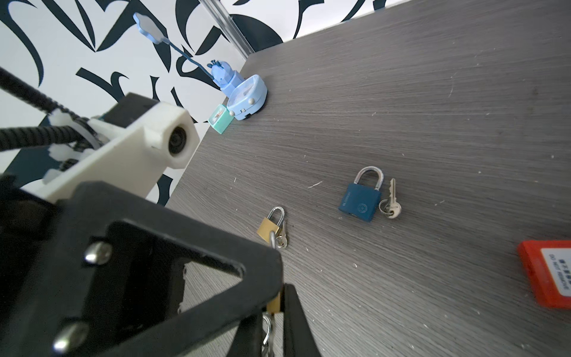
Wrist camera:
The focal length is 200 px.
(1) In this shot, which object is farther from the gripper's fingertips, the blue padlock at (361, 198) or the brass padlock at (268, 227)?
Solution: The brass padlock.
(2) Against the brass padlock at (268, 227), is the key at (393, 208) positioned right or left in this shot?
Solution: Right.
